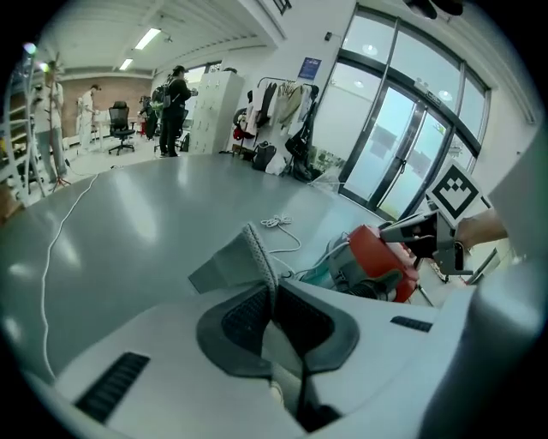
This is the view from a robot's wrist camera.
The difference in camera distance, the point at [339, 128] minus the point at [156, 208], is 1.40 m.
Seen from the camera, of the point at [194, 218] and the point at [324, 214] the further one is the point at [324, 214].
In this photo, of the point at [190, 249] and the point at [353, 172], the more distant one is the point at [353, 172].
The range from the camera to the point at [336, 219] is 1.38 m.
The distance separating the point at [156, 208] and the point at [194, 218] is roughly 0.26 m.
